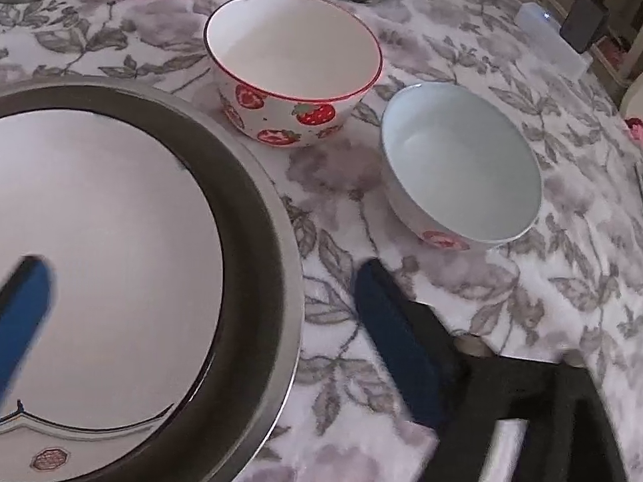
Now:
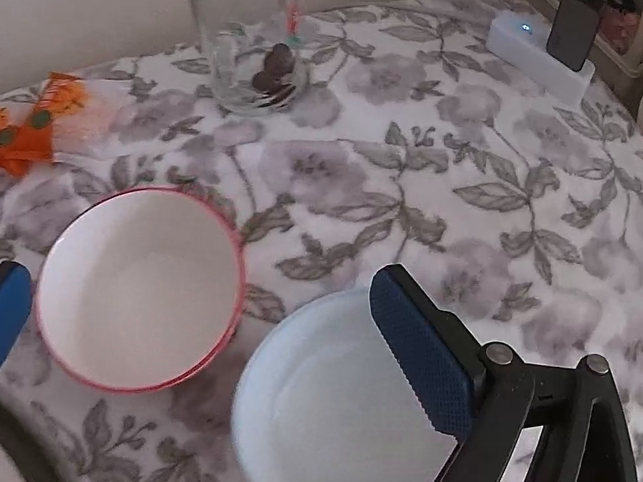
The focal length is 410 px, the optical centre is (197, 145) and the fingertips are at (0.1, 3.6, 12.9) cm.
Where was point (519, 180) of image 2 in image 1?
[533, 100]
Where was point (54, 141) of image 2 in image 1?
out of view
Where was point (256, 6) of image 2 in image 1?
out of view
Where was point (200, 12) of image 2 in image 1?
out of view
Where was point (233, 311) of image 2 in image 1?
[373, 76]
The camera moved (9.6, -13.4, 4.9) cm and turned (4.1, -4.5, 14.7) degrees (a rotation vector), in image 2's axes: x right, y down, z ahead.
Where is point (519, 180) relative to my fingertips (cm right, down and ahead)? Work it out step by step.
In image 1: (533, 100)
Lens distortion: too large to triangulate
Depth by eye ≈ 22.9 cm
Right of the camera ≈ 23.3 cm
Down from the camera ≈ 2.6 cm
From the fingertips = (right, down, depth) - fingertips = (23.3, 2.6, 22.9) - (0.1, 3.6, 12.9) = (23.2, -1.0, 10.0) cm
Would the fingertips close on that exact spot? no
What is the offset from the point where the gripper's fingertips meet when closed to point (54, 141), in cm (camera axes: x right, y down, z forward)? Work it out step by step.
In image 1: out of view, so can't triangulate
Depth by eye ≈ 32.6 cm
Right of the camera ≈ -11.8 cm
Down from the camera ≈ -0.3 cm
From the fingertips = (right, down, depth) - fingertips = (-11.8, -0.3, 32.6) - (0.1, 3.6, 12.9) = (-11.9, -3.9, 19.7) cm
Would the fingertips close on that exact spot? no
